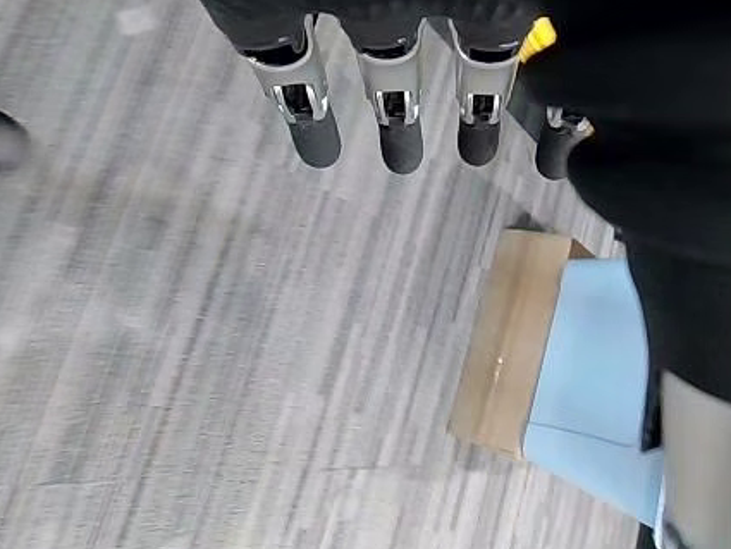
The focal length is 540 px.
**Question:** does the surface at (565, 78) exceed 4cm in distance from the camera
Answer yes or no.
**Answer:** yes

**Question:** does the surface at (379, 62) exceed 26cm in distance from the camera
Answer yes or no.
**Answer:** no

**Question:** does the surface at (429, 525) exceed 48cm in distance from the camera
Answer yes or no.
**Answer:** yes

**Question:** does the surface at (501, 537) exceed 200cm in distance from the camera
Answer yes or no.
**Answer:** no

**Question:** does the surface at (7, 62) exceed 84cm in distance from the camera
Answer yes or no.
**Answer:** no

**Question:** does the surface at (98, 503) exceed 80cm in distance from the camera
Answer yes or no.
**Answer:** no

